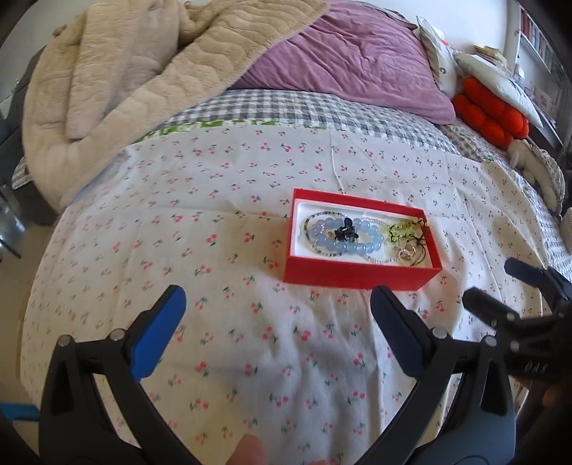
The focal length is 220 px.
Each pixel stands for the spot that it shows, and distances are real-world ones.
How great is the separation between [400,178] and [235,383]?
0.406 m

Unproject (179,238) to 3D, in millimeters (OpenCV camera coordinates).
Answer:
(-121, 16, 257)

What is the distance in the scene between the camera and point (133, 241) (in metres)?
0.257

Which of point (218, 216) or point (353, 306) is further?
point (218, 216)

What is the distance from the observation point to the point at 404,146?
1.237 ft

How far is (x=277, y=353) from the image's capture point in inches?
7.25

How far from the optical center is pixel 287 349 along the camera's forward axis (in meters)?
0.188

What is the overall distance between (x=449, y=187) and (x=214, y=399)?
501 mm

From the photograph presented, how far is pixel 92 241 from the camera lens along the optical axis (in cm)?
25.6

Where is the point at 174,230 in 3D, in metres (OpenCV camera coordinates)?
(-0.132, 0.006, 0.264)

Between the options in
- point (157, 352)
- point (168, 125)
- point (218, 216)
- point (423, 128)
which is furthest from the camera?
point (423, 128)

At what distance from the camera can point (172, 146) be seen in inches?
14.15

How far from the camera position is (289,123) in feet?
1.227

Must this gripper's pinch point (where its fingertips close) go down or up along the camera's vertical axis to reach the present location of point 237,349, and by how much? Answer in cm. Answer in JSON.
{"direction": "down", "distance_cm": 8.3}

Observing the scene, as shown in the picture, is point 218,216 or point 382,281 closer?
point 382,281

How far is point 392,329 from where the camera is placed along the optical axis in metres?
0.080

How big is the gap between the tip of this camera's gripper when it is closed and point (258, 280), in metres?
0.098

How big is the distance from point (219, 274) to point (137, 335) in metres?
0.168

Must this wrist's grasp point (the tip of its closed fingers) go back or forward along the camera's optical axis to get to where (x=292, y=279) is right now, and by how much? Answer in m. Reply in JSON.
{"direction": "forward", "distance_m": 0.097}

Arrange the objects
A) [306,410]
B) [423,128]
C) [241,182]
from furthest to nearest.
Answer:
1. [423,128]
2. [241,182]
3. [306,410]

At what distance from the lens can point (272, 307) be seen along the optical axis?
21.1 centimetres

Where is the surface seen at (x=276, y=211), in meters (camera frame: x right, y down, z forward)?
(0.001, -0.019, 0.294)

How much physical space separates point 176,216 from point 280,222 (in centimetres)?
14.2

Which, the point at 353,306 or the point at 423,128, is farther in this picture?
the point at 423,128

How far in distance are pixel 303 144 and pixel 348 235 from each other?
8.31 inches

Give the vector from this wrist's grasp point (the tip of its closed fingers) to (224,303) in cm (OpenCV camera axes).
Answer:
(-5.2, 4.5, 8.0)

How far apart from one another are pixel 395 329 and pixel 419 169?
1.360 ft
